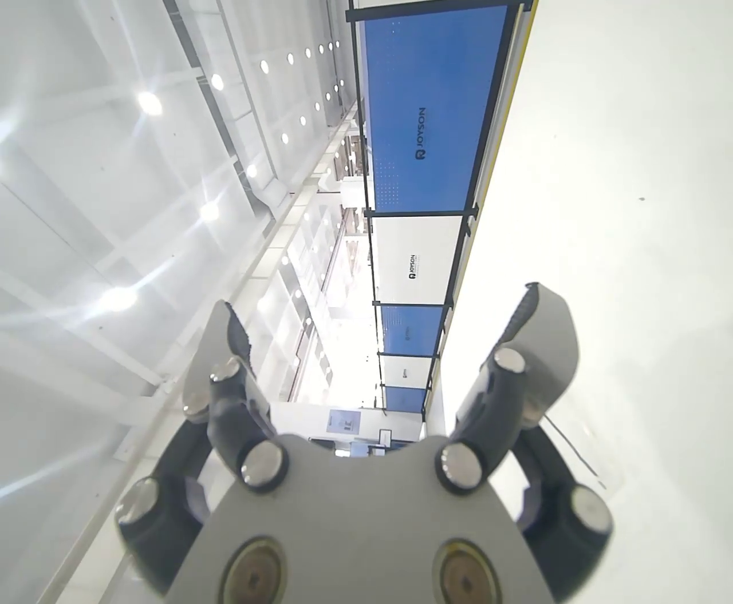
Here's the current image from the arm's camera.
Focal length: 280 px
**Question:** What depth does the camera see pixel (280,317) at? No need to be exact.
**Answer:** 7.8 meters

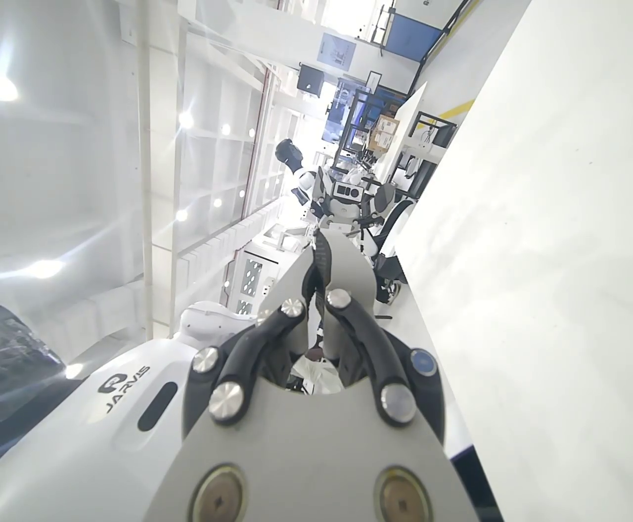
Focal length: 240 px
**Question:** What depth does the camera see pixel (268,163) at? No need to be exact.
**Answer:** 6.1 meters

